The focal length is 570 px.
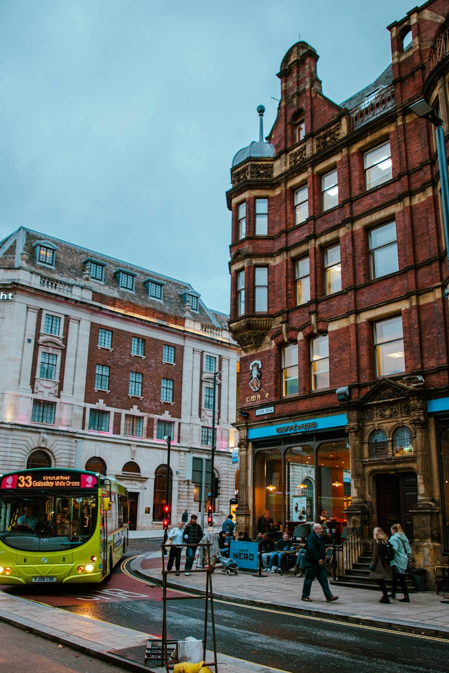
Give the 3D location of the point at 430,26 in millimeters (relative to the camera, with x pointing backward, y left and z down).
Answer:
(-20680, -7161, -10788)

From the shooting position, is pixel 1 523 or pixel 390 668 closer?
pixel 390 668

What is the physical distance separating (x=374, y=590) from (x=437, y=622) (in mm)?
5117

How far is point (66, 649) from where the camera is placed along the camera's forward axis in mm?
8086

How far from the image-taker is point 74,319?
45086 mm

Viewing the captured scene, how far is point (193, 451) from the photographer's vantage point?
49764 mm

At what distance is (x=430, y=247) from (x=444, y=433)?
596 centimetres

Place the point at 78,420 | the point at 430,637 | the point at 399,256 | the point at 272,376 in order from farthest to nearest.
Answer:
the point at 78,420 > the point at 272,376 > the point at 399,256 > the point at 430,637

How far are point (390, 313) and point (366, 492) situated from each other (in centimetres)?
605

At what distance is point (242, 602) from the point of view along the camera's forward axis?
521 inches

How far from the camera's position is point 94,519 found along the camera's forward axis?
1375 cm

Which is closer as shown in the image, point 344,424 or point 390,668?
point 390,668

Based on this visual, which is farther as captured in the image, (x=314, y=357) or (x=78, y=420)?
(x=78, y=420)

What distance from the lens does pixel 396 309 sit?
19188 millimetres

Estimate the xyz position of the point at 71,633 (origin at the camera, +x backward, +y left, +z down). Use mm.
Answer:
(-8797, 2436, 4723)

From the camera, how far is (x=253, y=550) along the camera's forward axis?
19.6 metres

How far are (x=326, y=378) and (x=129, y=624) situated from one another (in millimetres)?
13160

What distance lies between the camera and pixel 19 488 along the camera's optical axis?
13749mm

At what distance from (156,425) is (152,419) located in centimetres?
68

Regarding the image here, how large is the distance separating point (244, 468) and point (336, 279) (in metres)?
8.71

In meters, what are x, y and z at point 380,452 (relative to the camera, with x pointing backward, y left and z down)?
(-18.54, -5.09, 3.81)

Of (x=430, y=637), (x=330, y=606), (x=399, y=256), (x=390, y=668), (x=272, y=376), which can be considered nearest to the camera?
(x=390, y=668)

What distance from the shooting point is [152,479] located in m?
46.7
